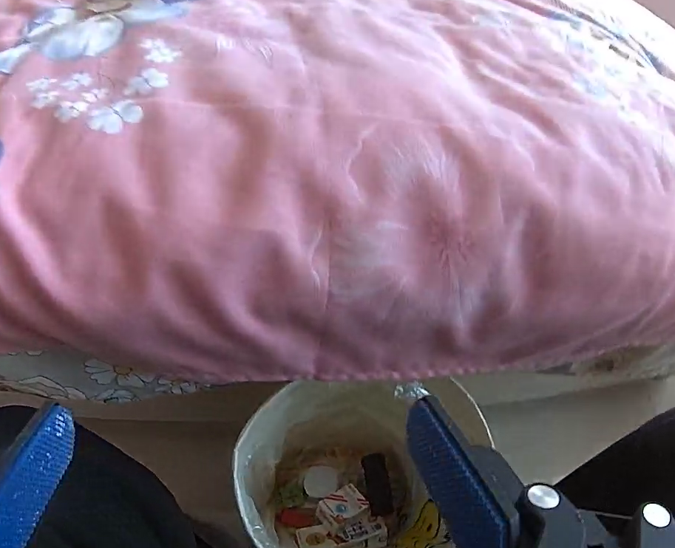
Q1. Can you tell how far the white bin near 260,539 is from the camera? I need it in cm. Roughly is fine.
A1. 33 cm

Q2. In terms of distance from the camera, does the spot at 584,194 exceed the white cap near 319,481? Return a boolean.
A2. false

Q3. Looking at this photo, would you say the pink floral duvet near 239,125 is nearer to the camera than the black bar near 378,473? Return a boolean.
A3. true

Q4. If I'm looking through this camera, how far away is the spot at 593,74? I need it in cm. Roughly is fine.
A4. 36 cm

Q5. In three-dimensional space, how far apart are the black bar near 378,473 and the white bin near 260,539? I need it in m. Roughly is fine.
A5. 0.27 m

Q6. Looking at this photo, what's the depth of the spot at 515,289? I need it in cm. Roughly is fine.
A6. 27 cm

